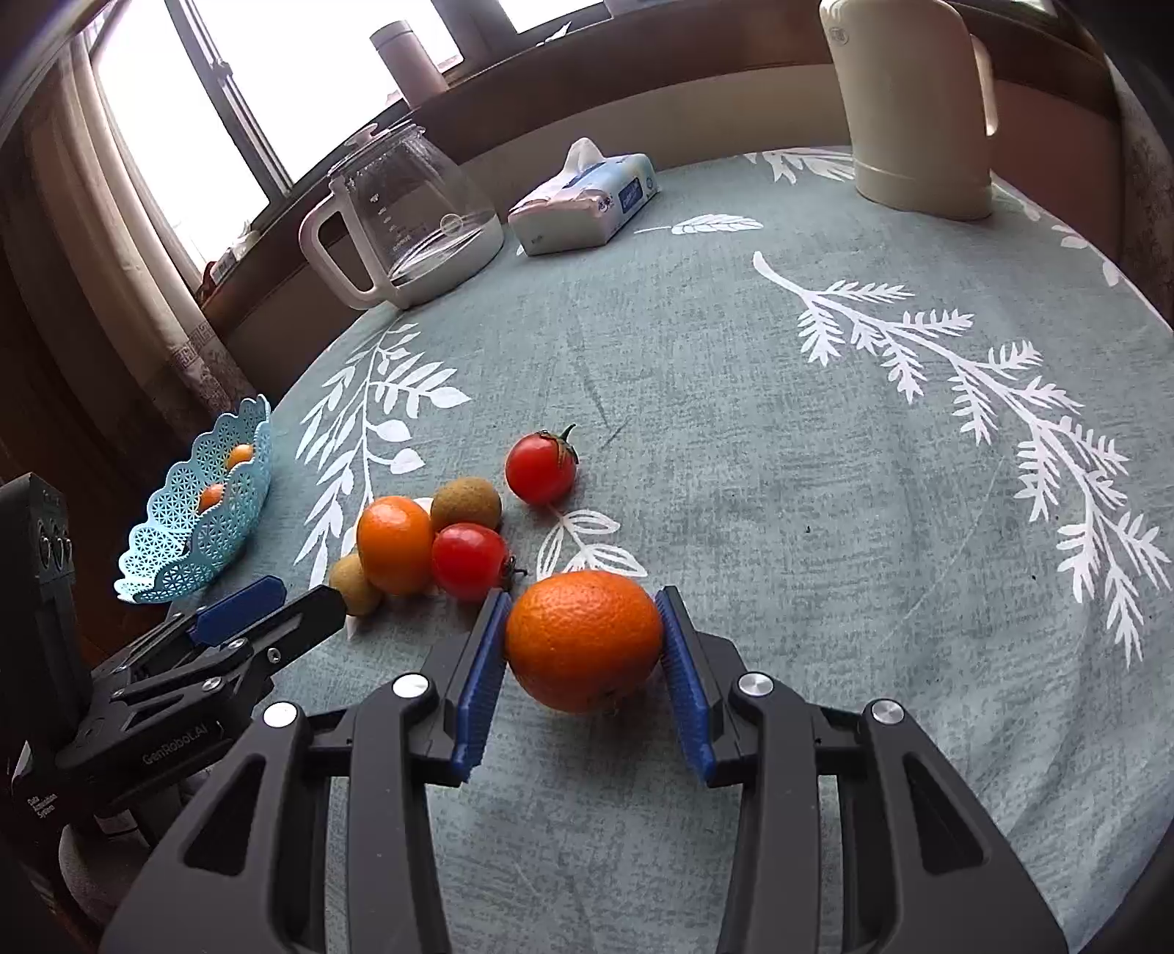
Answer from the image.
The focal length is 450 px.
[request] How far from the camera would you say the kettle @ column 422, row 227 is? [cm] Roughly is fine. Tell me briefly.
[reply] Approximately 40cm.
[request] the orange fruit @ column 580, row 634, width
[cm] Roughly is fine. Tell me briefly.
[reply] Around 4cm across.
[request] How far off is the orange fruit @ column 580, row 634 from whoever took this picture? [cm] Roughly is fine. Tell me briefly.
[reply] Close to 10cm.
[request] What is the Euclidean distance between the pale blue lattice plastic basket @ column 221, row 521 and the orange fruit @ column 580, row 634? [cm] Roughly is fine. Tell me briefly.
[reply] Roughly 27cm.
